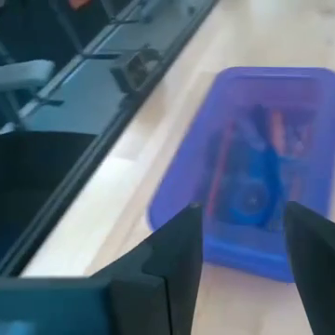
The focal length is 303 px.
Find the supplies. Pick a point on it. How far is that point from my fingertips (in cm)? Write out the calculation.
Where the fingertips would meet: pixel (241, 217), depth ≈ 10.9 cm
Supplies: pixel (281, 135), depth ≈ 32.1 cm
Ahead = object depth − fingertip depth = 32.1 − 10.9 = 21.2 cm
Right of the fingertips ≈ 6.3 cm
Down from the fingertips ≈ -5.1 cm
Total distance = √(ahead² + right² + down²) = √(21.2² + 6.3² + (-5.1)²) = 22.7 cm
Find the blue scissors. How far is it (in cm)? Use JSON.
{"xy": [251, 186], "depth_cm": 28.9}
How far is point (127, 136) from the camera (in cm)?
38.3
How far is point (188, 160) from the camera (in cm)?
26.2
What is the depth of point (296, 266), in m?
0.093
